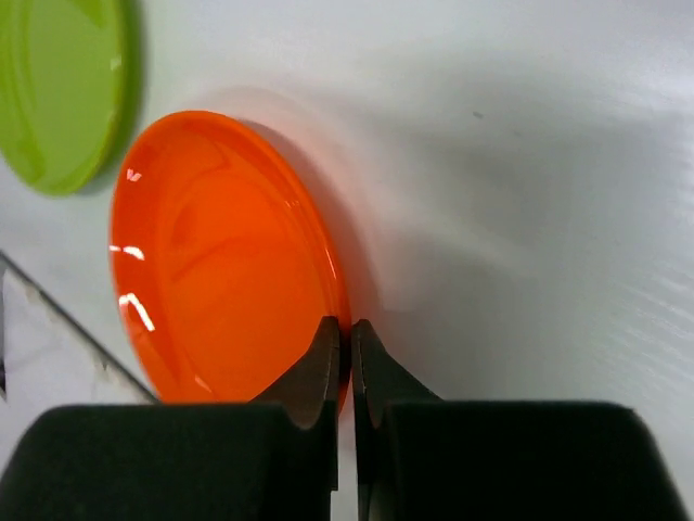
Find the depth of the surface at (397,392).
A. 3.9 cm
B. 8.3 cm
B. 8.3 cm
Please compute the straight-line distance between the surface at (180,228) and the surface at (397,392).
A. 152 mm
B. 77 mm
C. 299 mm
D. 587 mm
A. 152 mm
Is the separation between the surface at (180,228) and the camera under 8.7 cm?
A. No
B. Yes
A. No
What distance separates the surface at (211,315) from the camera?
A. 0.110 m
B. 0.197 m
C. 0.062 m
B. 0.197 m
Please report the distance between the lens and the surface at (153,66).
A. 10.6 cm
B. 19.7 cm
B. 19.7 cm
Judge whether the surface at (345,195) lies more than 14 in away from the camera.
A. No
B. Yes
A. No
